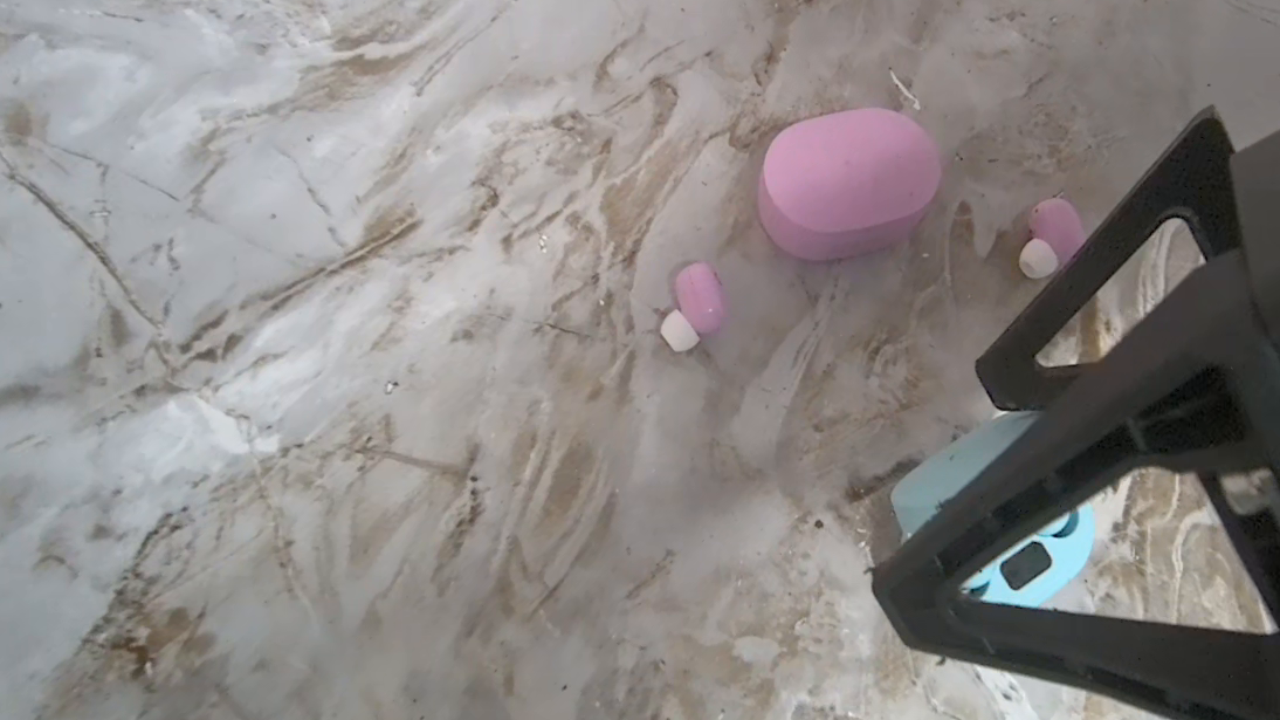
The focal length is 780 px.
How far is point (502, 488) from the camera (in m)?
0.233
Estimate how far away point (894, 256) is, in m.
0.272
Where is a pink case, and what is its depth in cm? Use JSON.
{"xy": [847, 180], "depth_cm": 24.8}
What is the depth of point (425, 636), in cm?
21.9
